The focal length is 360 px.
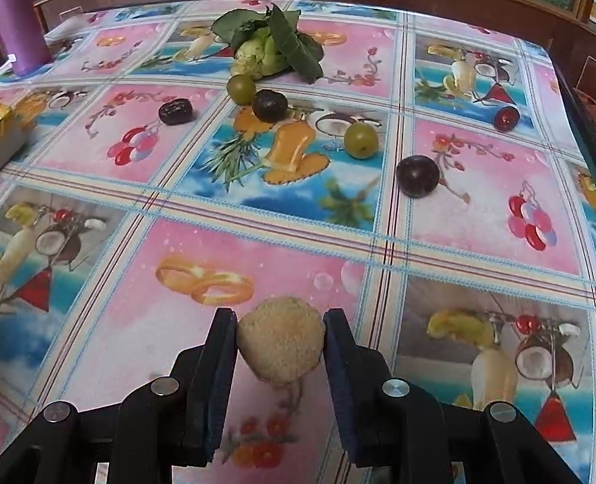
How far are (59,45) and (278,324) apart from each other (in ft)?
1.892

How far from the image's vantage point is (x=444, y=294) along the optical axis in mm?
177

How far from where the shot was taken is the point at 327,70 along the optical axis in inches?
12.52

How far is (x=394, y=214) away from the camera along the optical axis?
20.9 cm

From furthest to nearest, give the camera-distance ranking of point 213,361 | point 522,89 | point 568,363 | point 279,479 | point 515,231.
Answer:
point 522,89 → point 515,231 → point 568,363 → point 279,479 → point 213,361

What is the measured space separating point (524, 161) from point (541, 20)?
102.4cm

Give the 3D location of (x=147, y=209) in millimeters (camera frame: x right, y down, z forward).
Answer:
(-92, -19, 209)

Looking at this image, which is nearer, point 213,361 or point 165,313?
point 213,361

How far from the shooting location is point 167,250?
19.2 cm

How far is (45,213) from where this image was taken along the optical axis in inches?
8.14

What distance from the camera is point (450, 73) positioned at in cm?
31.4

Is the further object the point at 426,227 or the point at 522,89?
the point at 522,89

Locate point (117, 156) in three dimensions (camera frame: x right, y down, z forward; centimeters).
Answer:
(-13.4, -6.3, 24.1)

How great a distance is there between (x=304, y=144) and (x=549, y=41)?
117.3 centimetres

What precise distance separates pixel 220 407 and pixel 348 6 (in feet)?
1.463

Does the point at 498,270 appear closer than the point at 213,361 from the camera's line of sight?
No

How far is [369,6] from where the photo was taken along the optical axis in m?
0.369

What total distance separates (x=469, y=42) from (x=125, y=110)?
36.7 cm

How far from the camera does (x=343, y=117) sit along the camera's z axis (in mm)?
269

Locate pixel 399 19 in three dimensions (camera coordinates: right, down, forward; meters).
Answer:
(0.122, -0.255, 0.350)

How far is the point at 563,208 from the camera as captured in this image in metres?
0.215

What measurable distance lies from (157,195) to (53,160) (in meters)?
0.119

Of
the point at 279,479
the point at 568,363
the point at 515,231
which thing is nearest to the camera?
the point at 279,479
